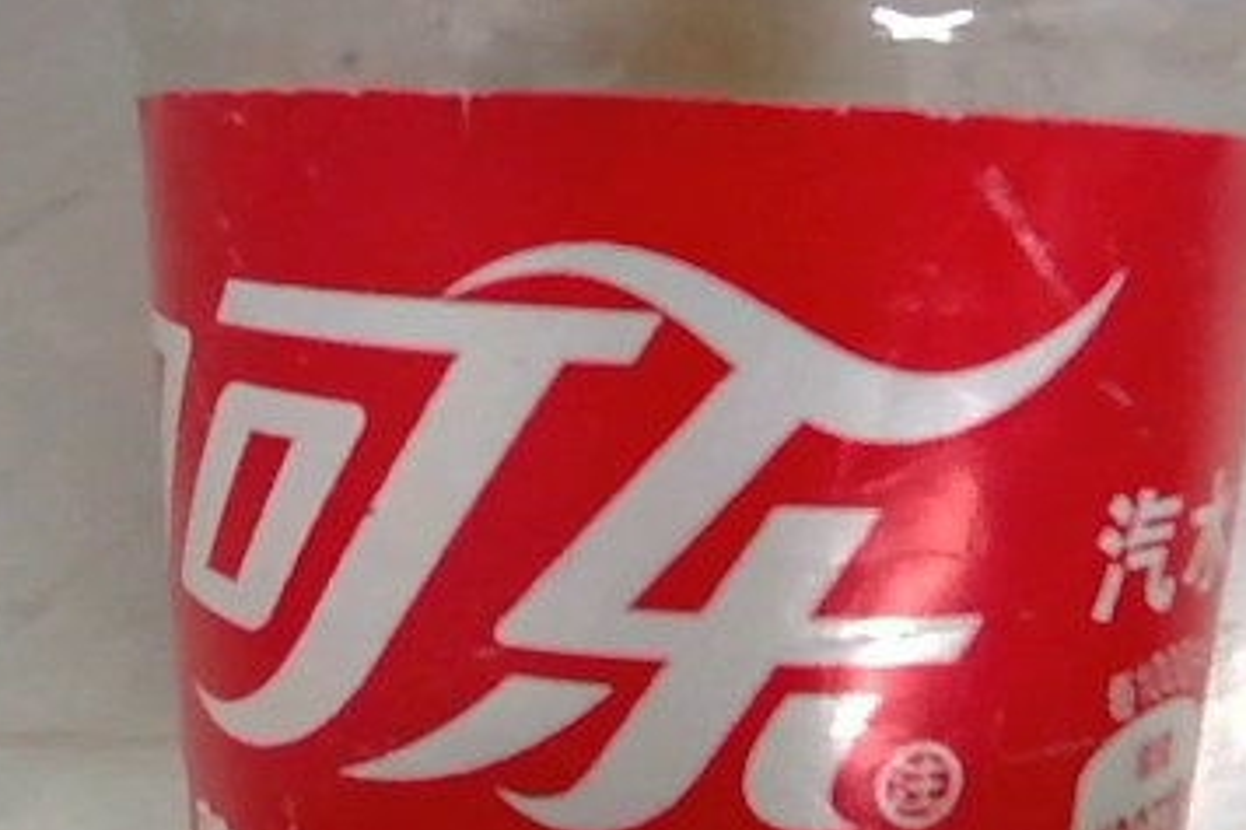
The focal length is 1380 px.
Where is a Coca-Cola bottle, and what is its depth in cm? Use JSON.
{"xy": [831, 814], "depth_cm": 5.4}
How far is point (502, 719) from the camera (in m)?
0.05
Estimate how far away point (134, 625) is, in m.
0.12
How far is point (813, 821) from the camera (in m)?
0.05
